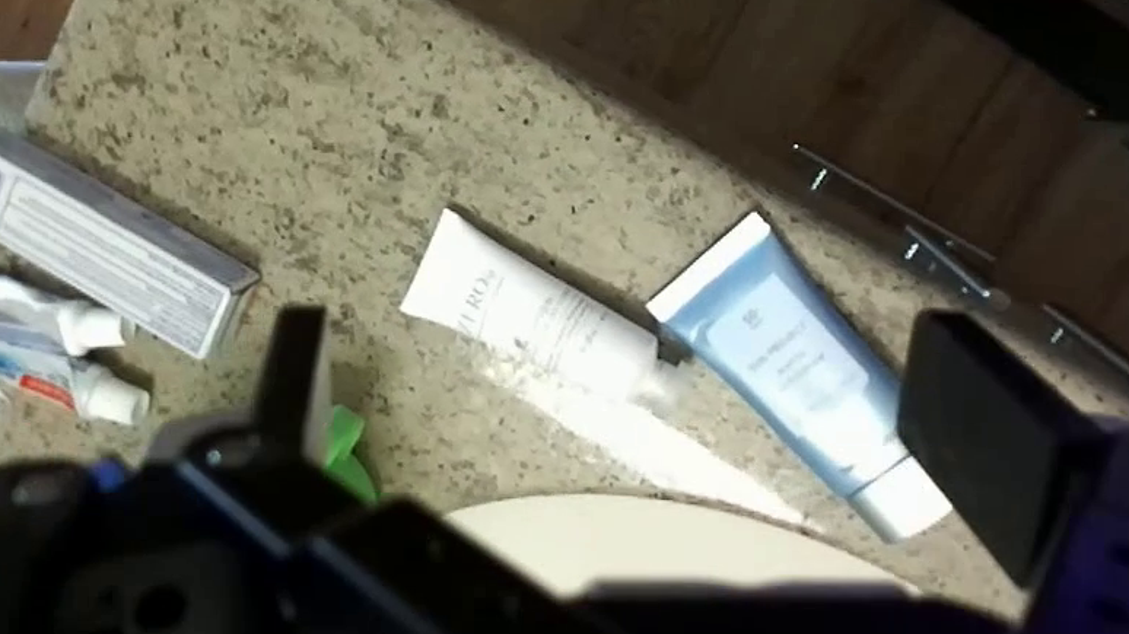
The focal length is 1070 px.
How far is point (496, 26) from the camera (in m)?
0.414
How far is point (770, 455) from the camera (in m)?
0.406
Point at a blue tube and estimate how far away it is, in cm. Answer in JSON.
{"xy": [791, 362], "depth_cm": 38.2}
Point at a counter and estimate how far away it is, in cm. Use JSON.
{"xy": [244, 35], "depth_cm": 44.0}
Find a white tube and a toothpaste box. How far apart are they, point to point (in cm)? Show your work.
White tube: at (536, 312), depth ≈ 39.9 cm
Toothpaste box: at (98, 241), depth ≈ 43.9 cm
Offset in the image plane ≈ 17.7 cm
Depth offset = 43.9 - 39.9 = 4.0 cm
Straight-line distance = sqrt(offset in the image plane^2 + depth offset^2) = sqrt(17.7^2 + 4.0^2) = 18.1 cm
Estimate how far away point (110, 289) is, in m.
0.441
